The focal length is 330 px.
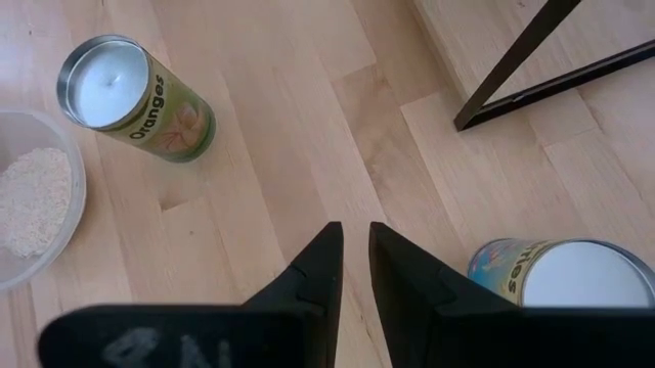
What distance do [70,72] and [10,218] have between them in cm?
17.9

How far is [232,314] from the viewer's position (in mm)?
33

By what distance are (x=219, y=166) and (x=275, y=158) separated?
5.3cm

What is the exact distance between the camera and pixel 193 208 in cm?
29.8

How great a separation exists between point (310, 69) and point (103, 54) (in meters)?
0.16

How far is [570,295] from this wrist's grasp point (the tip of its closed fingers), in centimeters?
12.9

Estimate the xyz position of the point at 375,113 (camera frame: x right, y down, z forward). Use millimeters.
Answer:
(42, -62, 293)

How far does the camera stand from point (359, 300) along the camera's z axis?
0.27m

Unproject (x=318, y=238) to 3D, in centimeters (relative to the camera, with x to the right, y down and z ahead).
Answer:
(-0.3, 1.5, 8.7)

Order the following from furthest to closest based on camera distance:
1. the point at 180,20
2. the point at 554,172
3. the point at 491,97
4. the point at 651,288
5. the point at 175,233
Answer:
the point at 180,20 → the point at 175,233 → the point at 554,172 → the point at 491,97 → the point at 651,288

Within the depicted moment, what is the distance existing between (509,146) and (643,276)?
13.7 centimetres

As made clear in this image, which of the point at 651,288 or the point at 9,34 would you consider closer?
the point at 651,288

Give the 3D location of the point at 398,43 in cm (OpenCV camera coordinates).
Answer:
(6.5, -12.9, 30.3)

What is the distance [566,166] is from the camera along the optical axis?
0.27 metres

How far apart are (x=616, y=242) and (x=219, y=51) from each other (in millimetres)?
380

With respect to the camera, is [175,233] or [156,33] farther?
[156,33]

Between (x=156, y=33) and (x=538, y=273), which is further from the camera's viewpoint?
(x=156, y=33)

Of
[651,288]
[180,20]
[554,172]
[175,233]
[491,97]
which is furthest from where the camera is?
[180,20]

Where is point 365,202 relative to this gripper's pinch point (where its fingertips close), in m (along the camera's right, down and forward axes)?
(0.021, -0.002, 0.171)

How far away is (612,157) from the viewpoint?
0.858 feet

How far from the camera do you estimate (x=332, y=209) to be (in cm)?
28.3

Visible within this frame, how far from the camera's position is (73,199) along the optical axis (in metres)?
0.27

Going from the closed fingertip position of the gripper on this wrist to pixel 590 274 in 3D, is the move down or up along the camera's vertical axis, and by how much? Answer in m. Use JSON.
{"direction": "down", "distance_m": 0.027}

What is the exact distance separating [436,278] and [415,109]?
24.4 cm

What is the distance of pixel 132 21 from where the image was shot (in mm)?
344

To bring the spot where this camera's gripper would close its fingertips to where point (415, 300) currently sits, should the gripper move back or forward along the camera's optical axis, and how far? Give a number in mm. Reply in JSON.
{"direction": "back", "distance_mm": 44}

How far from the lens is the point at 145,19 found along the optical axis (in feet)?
1.12
